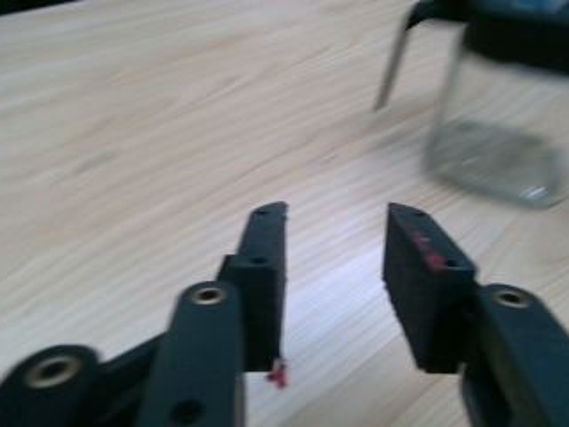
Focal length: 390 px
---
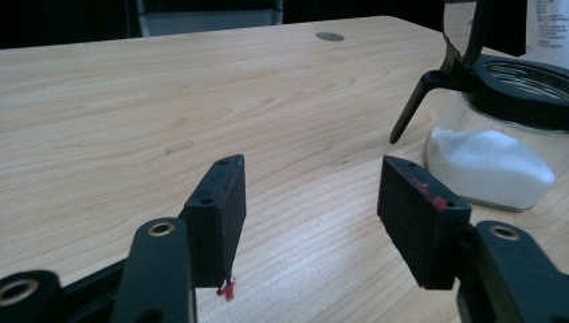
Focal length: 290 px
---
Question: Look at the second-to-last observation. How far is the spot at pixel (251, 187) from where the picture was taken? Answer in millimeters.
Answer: The spot at pixel (251, 187) lies at roughly 202 mm from the camera.

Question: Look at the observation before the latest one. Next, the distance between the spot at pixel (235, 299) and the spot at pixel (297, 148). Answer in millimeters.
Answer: Measured in 3D, the distance from the spot at pixel (235, 299) to the spot at pixel (297, 148) is 165 mm.

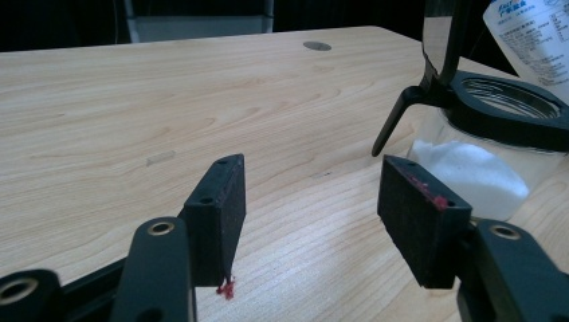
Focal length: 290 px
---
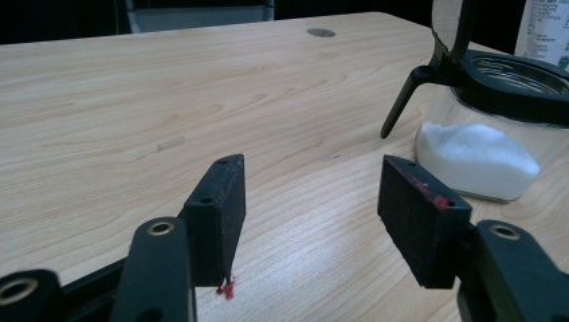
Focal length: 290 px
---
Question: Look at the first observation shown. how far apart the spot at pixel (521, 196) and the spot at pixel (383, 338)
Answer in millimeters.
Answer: Between the spot at pixel (521, 196) and the spot at pixel (383, 338), the distance is 109 mm.

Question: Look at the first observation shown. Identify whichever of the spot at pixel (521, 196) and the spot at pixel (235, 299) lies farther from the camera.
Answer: Of the spot at pixel (521, 196) and the spot at pixel (235, 299), the more remote from the camera is the spot at pixel (521, 196).

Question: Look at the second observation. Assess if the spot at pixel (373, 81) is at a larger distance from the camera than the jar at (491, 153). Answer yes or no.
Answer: Yes

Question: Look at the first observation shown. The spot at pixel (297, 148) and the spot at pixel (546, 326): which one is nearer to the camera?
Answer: Of the spot at pixel (297, 148) and the spot at pixel (546, 326), nearest the camera position is the spot at pixel (546, 326).

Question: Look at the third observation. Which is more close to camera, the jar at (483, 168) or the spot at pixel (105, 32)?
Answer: For the jar at (483, 168) versus the spot at pixel (105, 32), closer to the camera is the jar at (483, 168).

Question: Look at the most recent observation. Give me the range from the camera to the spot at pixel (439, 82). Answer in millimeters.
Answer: The photo places the spot at pixel (439, 82) at a depth of 187 mm.

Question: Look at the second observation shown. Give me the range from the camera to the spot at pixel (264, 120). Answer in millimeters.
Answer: The spot at pixel (264, 120) lies at roughly 270 mm from the camera.

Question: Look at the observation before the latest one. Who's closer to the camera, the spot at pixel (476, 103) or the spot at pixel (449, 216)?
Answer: Of the spot at pixel (476, 103) and the spot at pixel (449, 216), the one in front from the camera's view is the spot at pixel (449, 216).

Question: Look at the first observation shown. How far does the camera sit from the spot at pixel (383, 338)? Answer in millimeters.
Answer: The spot at pixel (383, 338) is at a depth of 143 mm.

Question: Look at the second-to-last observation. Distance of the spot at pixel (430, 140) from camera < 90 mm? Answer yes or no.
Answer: No

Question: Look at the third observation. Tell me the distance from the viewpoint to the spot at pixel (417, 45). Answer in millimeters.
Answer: The photo places the spot at pixel (417, 45) at a depth of 578 mm.

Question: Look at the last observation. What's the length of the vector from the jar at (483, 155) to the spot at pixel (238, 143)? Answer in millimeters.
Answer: distance from the jar at (483, 155) to the spot at pixel (238, 143) is roughly 175 mm

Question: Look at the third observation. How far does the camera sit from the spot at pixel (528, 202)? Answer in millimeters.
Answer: The spot at pixel (528, 202) is at a depth of 232 mm.

